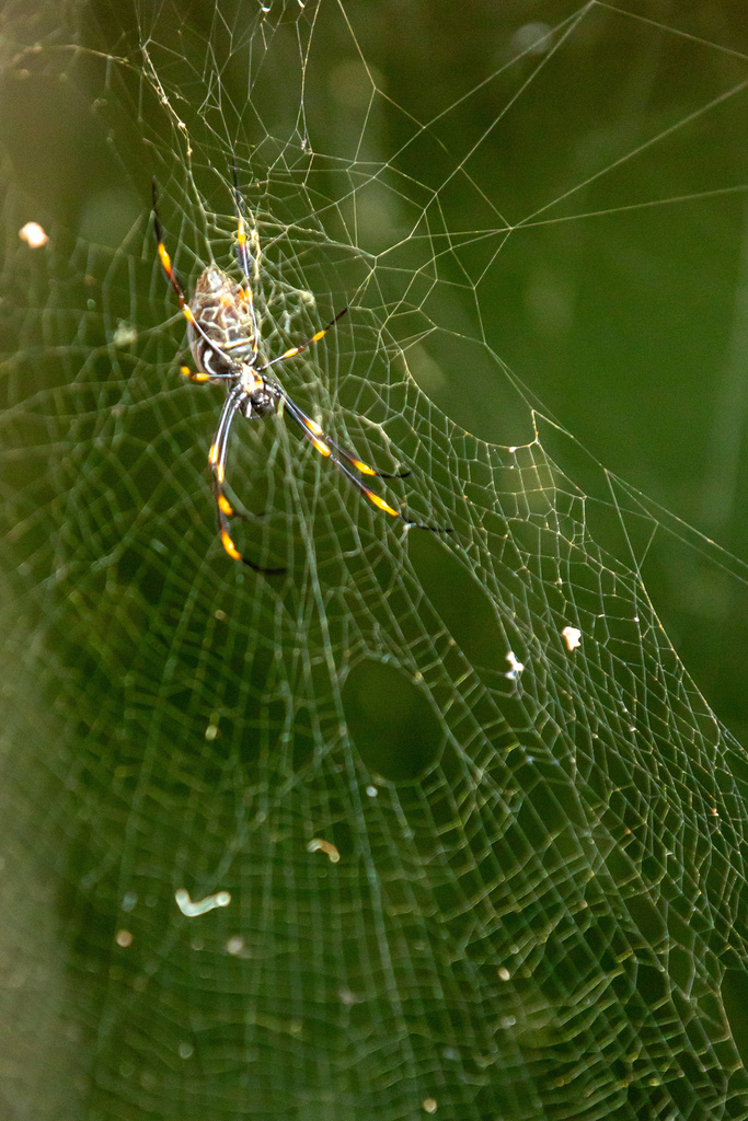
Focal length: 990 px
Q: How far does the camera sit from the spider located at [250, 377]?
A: I'd estimate 19.7 cm.
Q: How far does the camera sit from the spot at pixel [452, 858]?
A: I'd estimate 23.7 cm.
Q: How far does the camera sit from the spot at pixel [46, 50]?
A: I'd estimate 18.7 cm.
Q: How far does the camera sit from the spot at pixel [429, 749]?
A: I'd estimate 23.0 cm.
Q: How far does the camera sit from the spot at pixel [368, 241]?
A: I'd estimate 16.9 cm.
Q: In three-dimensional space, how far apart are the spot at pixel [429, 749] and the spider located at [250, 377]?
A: Around 9.5 cm, point to point.
